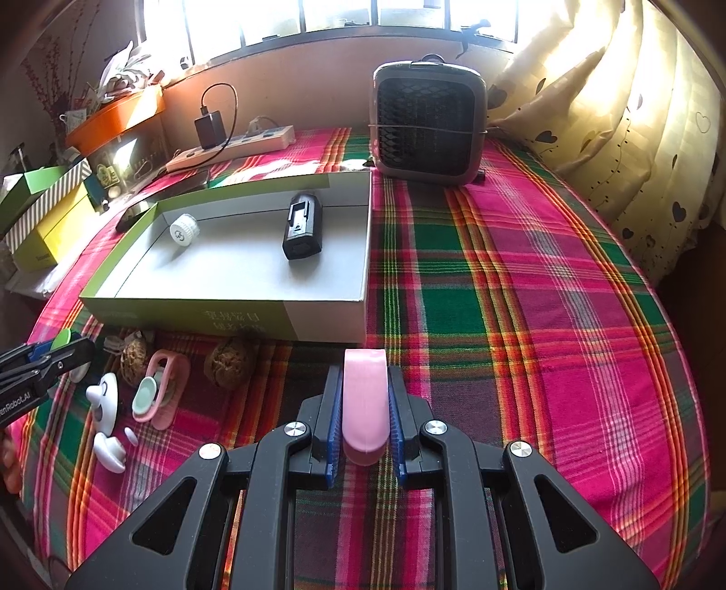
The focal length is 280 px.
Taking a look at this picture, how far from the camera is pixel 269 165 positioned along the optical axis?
343mm

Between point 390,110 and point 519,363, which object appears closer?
point 519,363

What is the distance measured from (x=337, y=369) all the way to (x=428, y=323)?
0.07m

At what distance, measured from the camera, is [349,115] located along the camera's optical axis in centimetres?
47.1

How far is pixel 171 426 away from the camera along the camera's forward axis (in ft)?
0.40

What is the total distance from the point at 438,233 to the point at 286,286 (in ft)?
0.42

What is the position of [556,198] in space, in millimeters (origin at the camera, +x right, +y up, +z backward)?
(245, 134, -270)

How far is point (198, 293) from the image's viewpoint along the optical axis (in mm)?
186

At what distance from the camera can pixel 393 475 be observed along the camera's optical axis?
10.8 centimetres

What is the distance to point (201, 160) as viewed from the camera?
0.40 m

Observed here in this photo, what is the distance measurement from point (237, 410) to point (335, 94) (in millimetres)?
565

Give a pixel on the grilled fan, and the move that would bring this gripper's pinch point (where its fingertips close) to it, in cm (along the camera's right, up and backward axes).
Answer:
(429, 123), offset (6.4, 20.9, -9.1)

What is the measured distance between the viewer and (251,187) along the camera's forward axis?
0.23 m

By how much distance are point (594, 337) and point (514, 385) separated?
3.23 inches

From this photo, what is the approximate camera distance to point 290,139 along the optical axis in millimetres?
410

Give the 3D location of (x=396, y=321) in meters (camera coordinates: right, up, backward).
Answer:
(0.021, -0.010, -0.163)

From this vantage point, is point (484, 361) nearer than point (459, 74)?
Yes

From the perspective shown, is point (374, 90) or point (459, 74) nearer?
point (459, 74)
